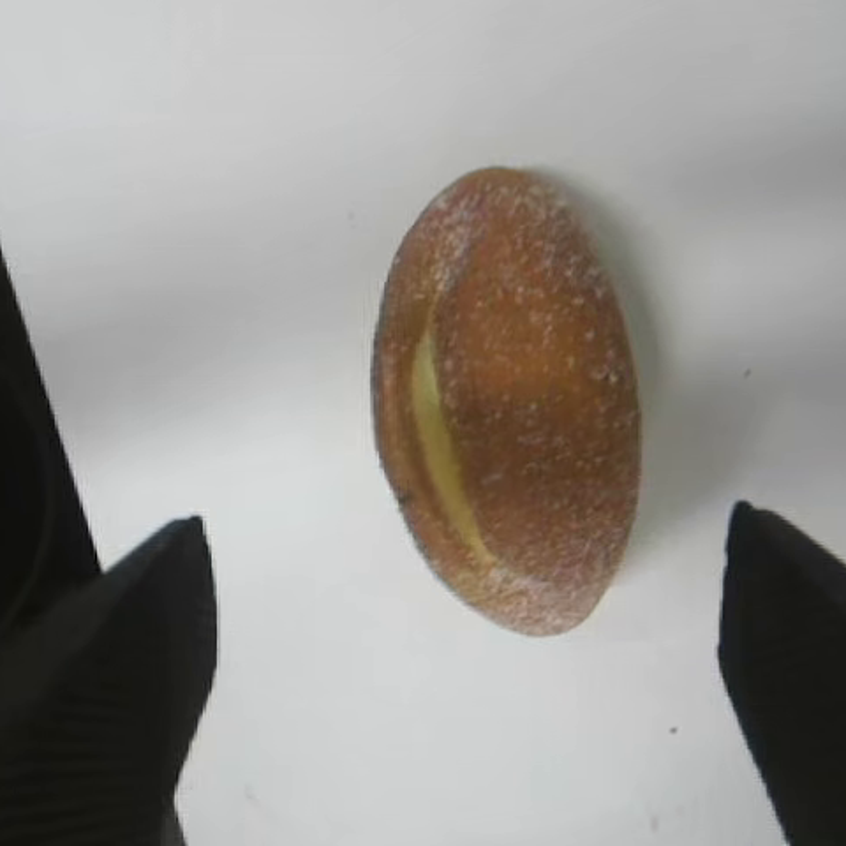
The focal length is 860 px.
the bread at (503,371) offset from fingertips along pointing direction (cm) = 7.6
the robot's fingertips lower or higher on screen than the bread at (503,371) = lower
